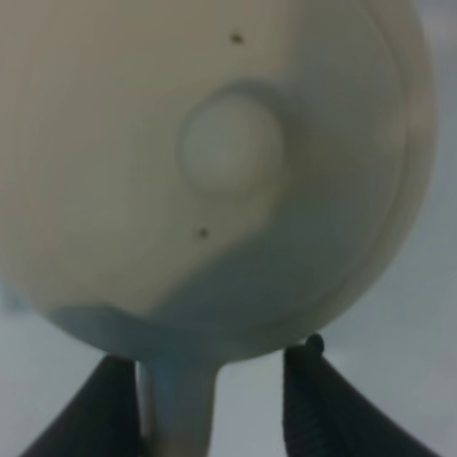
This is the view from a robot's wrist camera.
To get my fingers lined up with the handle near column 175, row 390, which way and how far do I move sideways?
Left: 0.005 meters.
